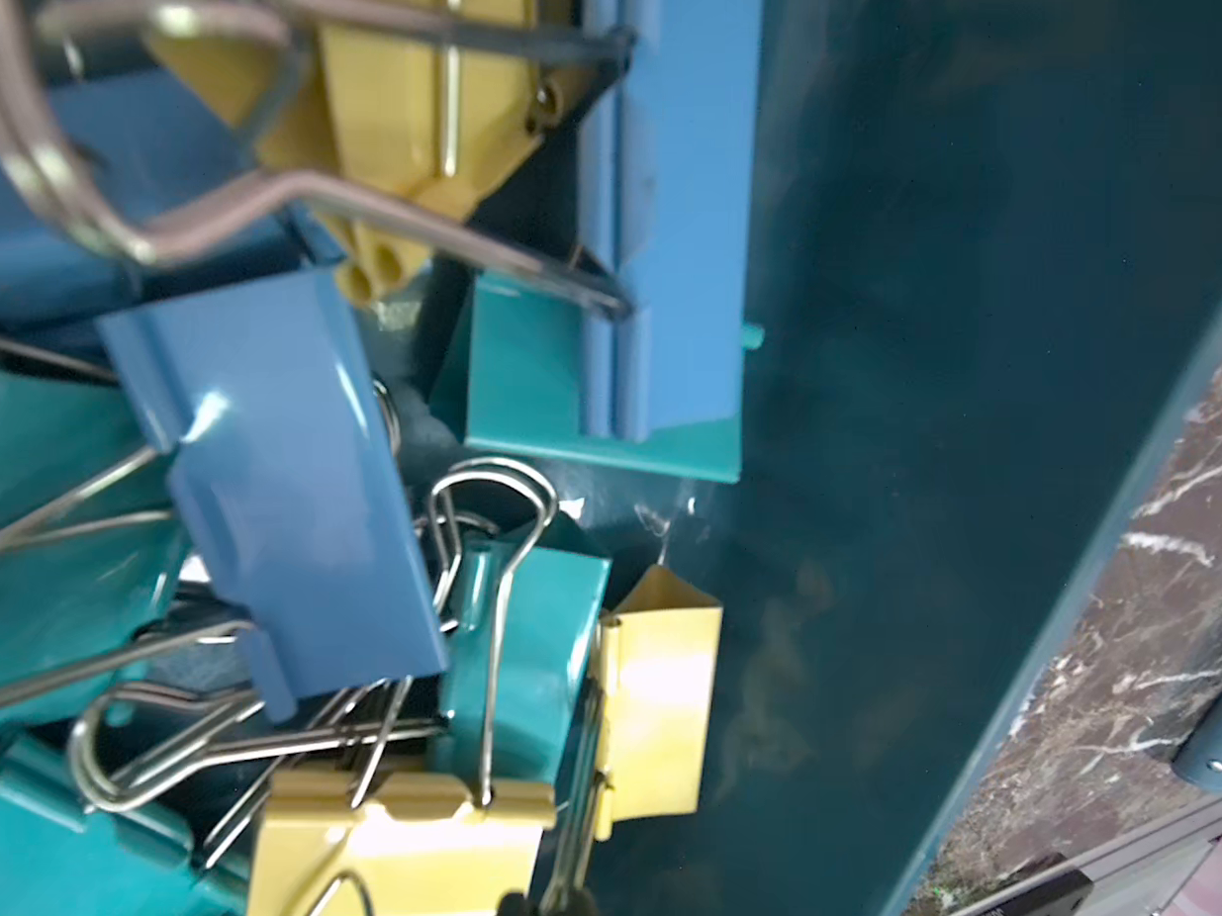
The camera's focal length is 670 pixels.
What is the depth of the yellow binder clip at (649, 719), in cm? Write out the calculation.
Actual size: about 5.1 cm
Opposite edges: (637, 817), (668, 571)
Apparent size = sqrt((668 - 637)^2 + (817 - 571)^2) = 248 px
Depth = focal length * actual size / apparent size = 670 * 5.1 / 248 = 13.8 cm
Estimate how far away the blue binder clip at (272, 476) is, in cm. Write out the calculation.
Actual size: about 5.0 cm
Opposite edges: (216, 290), (337, 688)
Apparent size = sqrt((337 - 216)^2 + (688 - 290)^2) = 416 px
Depth = focal length * actual size / apparent size = 670 * 5.0 / 416 = 8.1 cm
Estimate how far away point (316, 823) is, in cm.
10.6
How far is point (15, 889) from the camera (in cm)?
9.6
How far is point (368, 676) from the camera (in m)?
0.09
